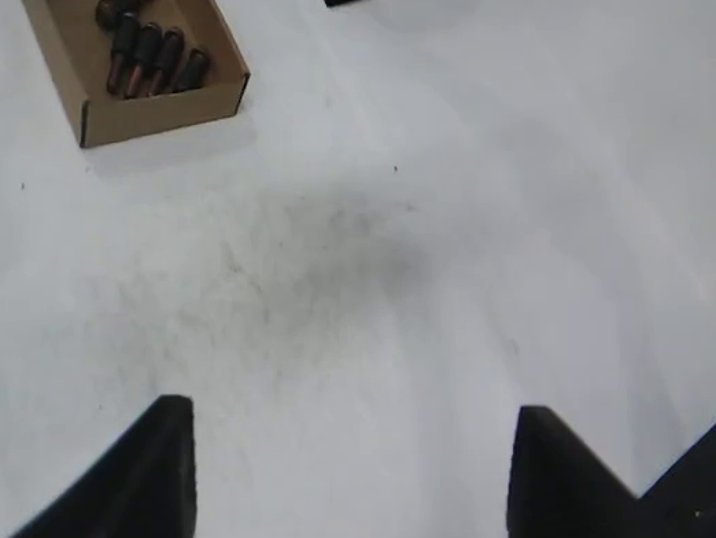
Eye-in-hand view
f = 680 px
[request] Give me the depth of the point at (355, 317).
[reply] Somewhere near 19.9 inches.
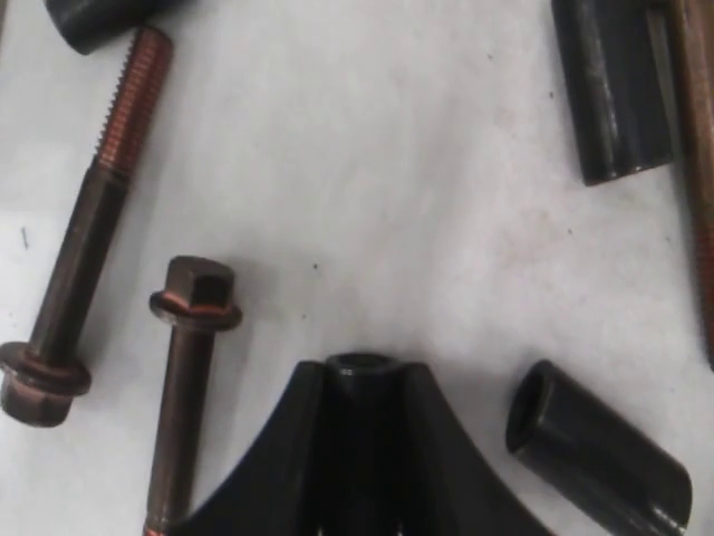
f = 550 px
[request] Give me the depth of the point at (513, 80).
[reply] Somewhere near 4.5 inches.
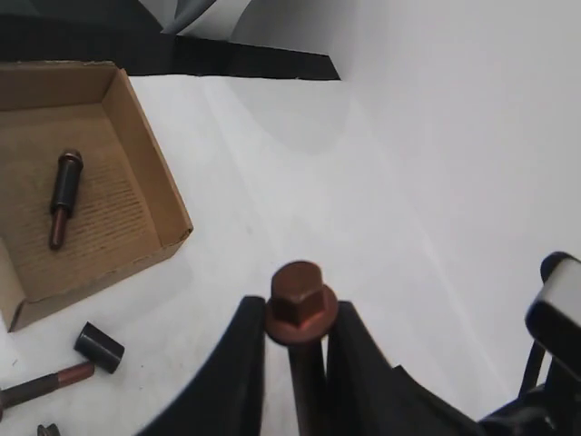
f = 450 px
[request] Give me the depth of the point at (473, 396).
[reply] Somewhere near 20.7 inches.
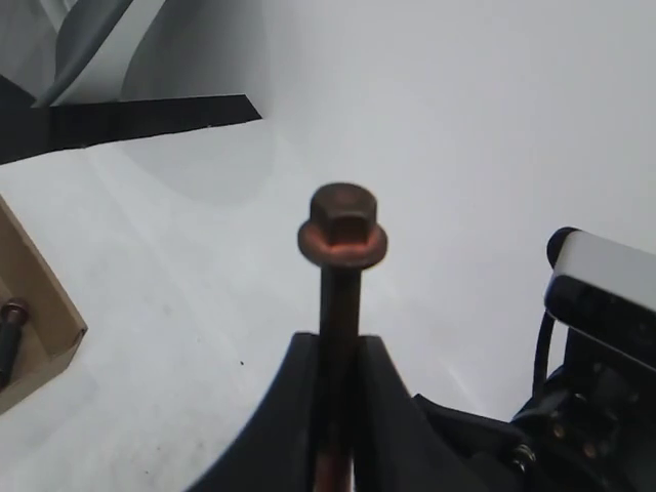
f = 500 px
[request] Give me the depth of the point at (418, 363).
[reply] Somewhere near 23.9 inches.
